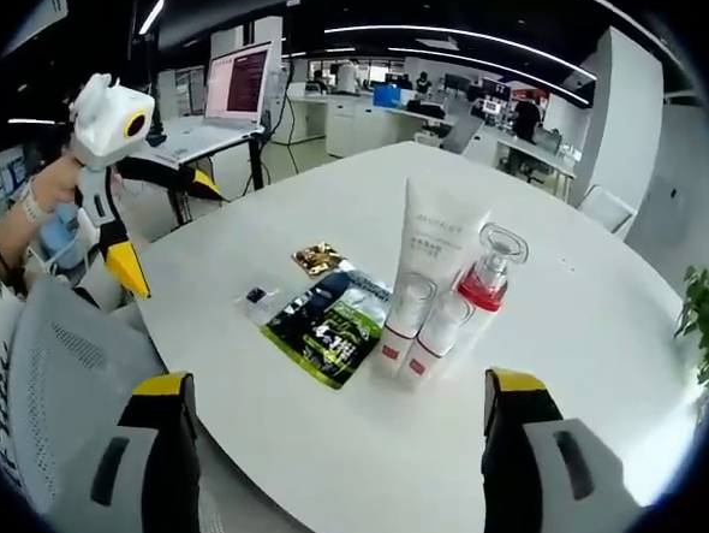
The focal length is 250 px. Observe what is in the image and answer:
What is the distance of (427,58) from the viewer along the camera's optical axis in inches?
154.92

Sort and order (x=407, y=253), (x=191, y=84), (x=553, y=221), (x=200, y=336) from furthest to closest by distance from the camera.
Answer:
(x=191, y=84)
(x=553, y=221)
(x=200, y=336)
(x=407, y=253)

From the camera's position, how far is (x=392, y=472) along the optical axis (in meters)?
0.168

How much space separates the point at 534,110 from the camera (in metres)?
2.586

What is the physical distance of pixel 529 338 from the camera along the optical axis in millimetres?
282

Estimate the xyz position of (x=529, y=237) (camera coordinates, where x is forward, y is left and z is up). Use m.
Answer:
(0.491, -0.411, 0.065)

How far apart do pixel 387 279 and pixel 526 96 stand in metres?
5.205

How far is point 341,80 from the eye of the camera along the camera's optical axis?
3445 mm

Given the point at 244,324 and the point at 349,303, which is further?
the point at 349,303

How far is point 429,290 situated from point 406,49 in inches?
239.52

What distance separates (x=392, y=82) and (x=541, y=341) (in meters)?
5.880

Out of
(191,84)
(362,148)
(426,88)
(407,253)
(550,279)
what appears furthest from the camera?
(426,88)

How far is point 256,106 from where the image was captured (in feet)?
1.626

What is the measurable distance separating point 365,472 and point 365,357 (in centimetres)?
12.3

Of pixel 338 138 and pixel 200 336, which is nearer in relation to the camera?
pixel 200 336

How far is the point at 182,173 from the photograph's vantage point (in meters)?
0.224

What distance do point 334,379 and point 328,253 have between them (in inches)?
8.10

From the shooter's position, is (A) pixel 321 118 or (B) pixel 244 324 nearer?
(B) pixel 244 324

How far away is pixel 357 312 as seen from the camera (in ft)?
0.998

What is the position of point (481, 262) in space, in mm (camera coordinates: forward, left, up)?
(166, -91, 2)

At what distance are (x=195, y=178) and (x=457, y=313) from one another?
295 mm

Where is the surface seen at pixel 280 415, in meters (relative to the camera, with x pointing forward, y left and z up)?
(0.203, 0.068, -0.142)

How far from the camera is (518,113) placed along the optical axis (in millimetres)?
2786
